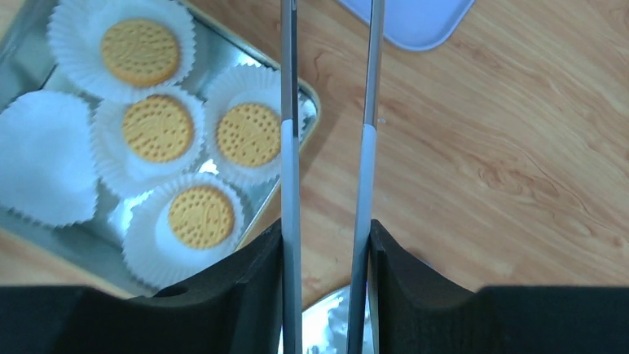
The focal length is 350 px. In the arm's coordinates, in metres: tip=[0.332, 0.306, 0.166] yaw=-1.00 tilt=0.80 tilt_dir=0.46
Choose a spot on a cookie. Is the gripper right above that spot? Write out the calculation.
Cookie: pixel (140, 48)
Going straight down, the gripper lands at: (315, 192)
Offset right in the image ≈ -0.122 m
Offset up in the image ≈ 0.104 m
Image right, in the arm's axes = (cos(yaw), sin(yaw)) = (cos(-1.00), sin(-1.00)) = (0.540, -0.841)
Image up, in the arm's axes = (-sin(yaw), cos(yaw)) = (0.841, 0.540)
Move = offset right × image right + offset up × image up = -0.122 × (0.540, -0.841) + 0.104 × (0.841, 0.540) = (0.022, 0.159) m
Target = tip + move = (0.332, 0.306) + (0.022, 0.159) = (0.354, 0.465) m
Distance to move = √(0.022² + 0.159²) = 0.161 m
Lined up (within 0.02 m)? 0.161 ≥ 0.02, so no
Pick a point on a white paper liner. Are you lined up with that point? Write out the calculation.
White paper liner: pixel (49, 179)
Going straight down, the gripper lands at: (315, 192)
Offset right in the image ≈ -0.197 m
Offset up in the image ≈ 0.014 m
Image right, in the arm's axes = (cos(yaw), sin(yaw)) = (cos(-1.00), sin(-1.00)) = (0.540, -0.841)
Image up, in the arm's axes = (-sin(yaw), cos(yaw)) = (0.841, 0.540)
Move = offset right × image right + offset up × image up = -0.197 × (0.540, -0.841) + 0.014 × (0.841, 0.540) = (-0.095, 0.173) m
Target = tip + move = (0.332, 0.306) + (-0.095, 0.173) = (0.237, 0.479) m
Distance to move = √((-0.095)² + 0.173²) = 0.197 m
Lined up (within 0.02 m)? 0.197 ≥ 0.02, so no
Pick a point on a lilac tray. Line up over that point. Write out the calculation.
Lilac tray: pixel (425, 11)
Going straight down, the gripper lands at: (315, 192)
Offset right in the image ≈ 0.088 m
Offset up in the image ≈ 0.145 m
Image right, in the arm's axes = (cos(yaw), sin(yaw)) = (cos(-1.00), sin(-1.00)) = (0.540, -0.841)
Image up, in the arm's axes = (-sin(yaw), cos(yaw)) = (0.841, 0.540)
Move = offset right × image right + offset up × image up = 0.088 × (0.540, -0.841) + 0.145 × (0.841, 0.540) = (0.169, 0.004) m
Target = tip + move = (0.332, 0.306) + (0.169, 0.004) = (0.501, 0.310) m
Distance to move = √(0.169² + 0.004²) = 0.169 m
Lined up before moving (within 0.02 m)? 0.169 ≥ 0.02, so no
